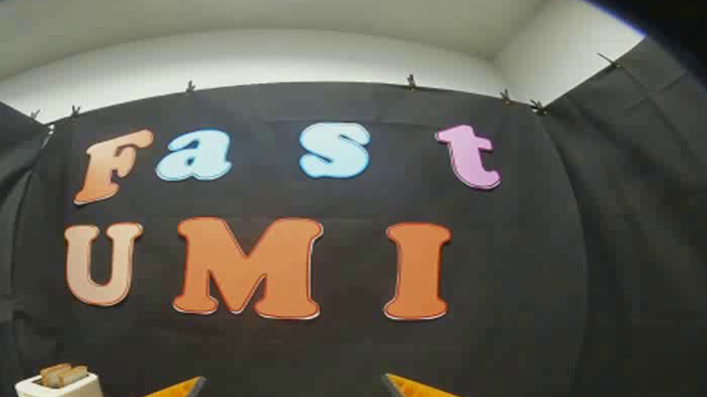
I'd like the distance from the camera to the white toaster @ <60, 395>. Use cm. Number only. 32.3
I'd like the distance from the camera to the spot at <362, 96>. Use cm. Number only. 99.2
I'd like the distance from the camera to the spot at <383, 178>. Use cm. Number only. 86.9
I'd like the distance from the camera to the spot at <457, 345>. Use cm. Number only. 71.4
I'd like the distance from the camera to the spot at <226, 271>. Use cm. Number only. 71.9
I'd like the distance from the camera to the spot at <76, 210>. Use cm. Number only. 74.1
